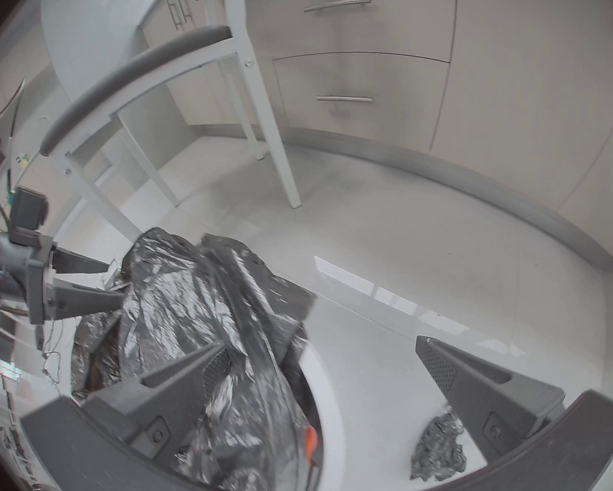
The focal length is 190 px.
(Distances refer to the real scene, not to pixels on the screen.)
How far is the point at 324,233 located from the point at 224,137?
2.900ft

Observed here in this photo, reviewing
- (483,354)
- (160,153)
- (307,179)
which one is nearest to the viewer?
(483,354)

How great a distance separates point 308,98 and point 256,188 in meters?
0.319

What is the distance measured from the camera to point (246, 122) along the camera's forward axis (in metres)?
0.583

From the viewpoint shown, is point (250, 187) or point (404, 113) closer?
point (404, 113)

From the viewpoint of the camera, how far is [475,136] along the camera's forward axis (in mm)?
284

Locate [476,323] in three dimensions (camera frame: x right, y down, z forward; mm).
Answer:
(334, 156, 277)

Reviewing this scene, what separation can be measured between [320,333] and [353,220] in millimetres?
273

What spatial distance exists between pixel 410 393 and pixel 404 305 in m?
0.162

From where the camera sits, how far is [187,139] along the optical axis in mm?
968

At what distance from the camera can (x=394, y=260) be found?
0.388 meters

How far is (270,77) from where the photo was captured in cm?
45.7

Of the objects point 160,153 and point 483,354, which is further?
point 160,153

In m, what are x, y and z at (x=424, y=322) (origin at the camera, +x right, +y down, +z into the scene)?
(0.222, 0.147, 0.308)

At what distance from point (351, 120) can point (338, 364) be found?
570 mm

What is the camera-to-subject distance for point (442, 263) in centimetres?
35.9

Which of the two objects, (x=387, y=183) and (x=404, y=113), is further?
(x=387, y=183)

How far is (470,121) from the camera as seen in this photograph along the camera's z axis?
269mm

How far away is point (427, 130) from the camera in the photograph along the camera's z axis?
1.147ft

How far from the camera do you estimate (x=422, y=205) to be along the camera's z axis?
450mm

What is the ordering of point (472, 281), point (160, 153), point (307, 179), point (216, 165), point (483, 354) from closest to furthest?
point (483, 354) < point (472, 281) < point (307, 179) < point (216, 165) < point (160, 153)

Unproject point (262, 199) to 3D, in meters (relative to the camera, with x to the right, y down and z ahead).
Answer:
(-0.136, -0.139, 0.571)

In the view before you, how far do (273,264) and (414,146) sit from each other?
45.3cm
